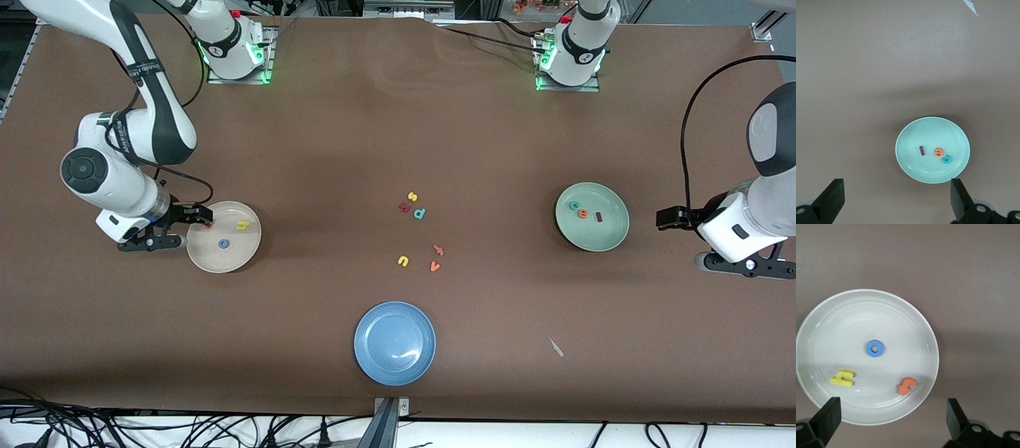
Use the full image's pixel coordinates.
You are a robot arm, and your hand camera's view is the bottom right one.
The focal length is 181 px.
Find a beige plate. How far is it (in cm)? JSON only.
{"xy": [812, 317], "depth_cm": 23.6}
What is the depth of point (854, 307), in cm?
25.0
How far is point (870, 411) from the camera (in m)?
0.280
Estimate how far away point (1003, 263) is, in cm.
25.6
